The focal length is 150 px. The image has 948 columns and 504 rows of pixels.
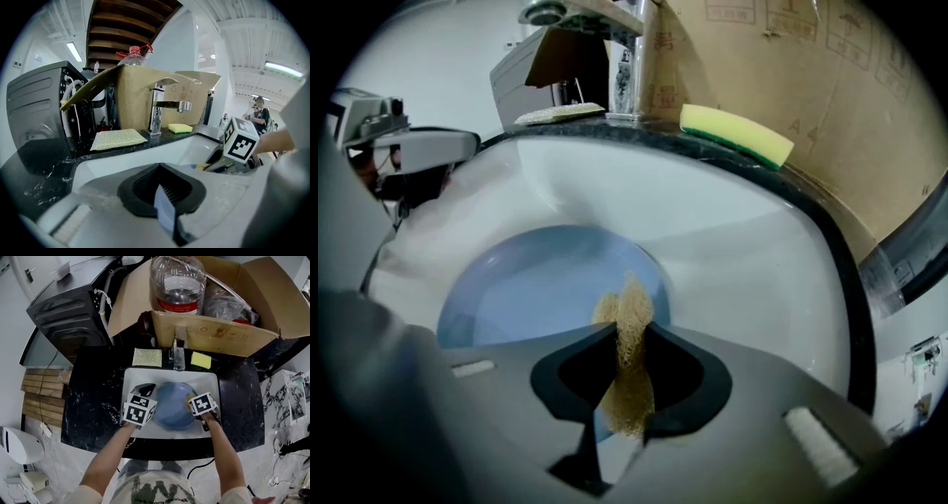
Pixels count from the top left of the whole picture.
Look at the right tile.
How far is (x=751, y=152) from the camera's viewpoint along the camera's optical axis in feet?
0.27

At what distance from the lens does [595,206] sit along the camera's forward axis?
197 mm

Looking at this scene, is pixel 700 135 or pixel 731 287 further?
pixel 731 287

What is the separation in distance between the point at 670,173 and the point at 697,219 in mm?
50

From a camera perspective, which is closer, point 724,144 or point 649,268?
point 724,144

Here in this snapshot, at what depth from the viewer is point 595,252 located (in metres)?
0.21

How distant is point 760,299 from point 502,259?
1.013ft

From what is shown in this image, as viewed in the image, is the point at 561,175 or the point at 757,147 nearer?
the point at 757,147

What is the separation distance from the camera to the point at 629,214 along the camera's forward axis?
17.5 cm

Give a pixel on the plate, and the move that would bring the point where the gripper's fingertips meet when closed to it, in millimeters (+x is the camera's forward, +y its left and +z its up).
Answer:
[524, 286], offset (66, 145, 2)

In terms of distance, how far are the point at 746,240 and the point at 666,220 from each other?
3.14 inches

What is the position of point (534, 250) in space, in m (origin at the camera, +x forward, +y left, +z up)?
(0.194, 0.148, -0.003)

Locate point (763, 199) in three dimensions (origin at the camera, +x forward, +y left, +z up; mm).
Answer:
(90, -99, 38)

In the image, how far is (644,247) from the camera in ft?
0.64

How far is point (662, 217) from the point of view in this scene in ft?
0.51

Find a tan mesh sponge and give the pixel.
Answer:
[627, 317]

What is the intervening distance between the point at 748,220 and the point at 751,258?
0.113 feet

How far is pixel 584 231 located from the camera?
21.5cm

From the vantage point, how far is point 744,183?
9.2 cm
